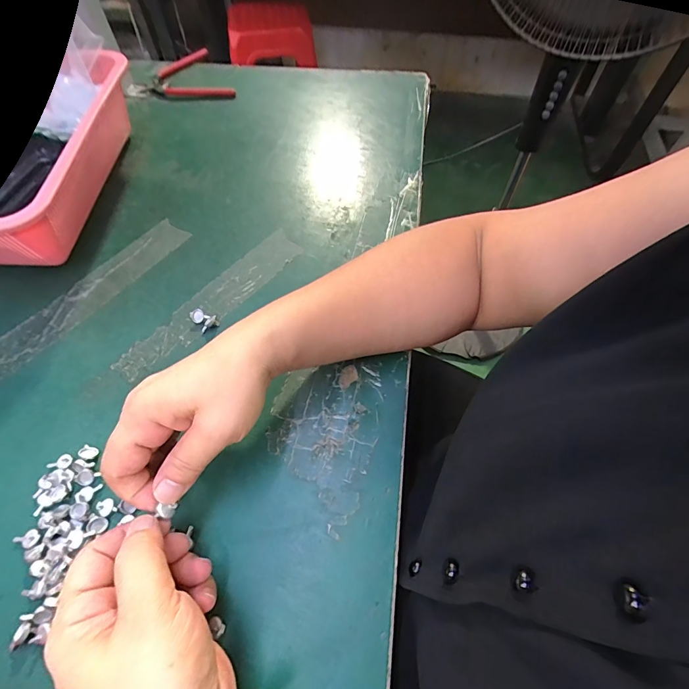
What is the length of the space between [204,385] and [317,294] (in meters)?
0.097

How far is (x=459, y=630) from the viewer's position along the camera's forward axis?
192mm

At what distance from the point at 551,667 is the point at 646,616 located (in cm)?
4.5

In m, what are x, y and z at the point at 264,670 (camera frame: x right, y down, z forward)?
(-0.046, 0.186, 0.217)

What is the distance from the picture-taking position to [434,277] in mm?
281

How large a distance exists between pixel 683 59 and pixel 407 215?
203.3cm

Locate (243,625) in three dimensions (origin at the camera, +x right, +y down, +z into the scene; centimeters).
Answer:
(-6.0, 16.8, 22.8)

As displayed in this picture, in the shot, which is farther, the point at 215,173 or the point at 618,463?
the point at 215,173

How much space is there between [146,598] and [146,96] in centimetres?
61.5

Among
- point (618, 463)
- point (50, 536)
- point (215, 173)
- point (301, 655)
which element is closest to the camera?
point (618, 463)

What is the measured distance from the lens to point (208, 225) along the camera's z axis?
1.336 ft

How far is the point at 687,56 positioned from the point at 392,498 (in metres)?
2.339

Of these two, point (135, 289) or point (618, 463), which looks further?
point (135, 289)

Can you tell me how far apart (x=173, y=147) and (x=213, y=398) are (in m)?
0.410

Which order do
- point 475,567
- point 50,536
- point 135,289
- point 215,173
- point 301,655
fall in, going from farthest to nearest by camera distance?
point 215,173 > point 135,289 > point 50,536 > point 301,655 > point 475,567

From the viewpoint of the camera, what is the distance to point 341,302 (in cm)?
26.3

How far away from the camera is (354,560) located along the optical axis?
24.3 cm

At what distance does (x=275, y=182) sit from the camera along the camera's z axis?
44.4 cm

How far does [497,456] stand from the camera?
0.708 feet

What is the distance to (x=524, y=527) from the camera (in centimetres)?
18.7

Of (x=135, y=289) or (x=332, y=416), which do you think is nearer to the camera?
(x=332, y=416)

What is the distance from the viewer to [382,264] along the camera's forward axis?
0.279m

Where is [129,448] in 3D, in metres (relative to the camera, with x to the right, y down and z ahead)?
(-0.114, 0.055, 0.202)
